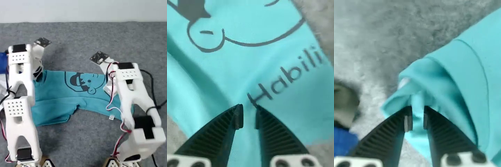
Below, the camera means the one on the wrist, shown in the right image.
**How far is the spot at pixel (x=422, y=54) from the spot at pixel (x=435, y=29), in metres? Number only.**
0.020

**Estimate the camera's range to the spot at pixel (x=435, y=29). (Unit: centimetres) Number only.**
11.1

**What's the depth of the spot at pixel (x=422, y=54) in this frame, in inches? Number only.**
4.6

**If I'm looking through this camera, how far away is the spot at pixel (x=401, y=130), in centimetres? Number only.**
10.8

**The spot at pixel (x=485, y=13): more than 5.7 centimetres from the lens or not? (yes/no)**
Yes.

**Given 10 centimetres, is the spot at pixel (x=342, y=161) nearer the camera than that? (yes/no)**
Yes.

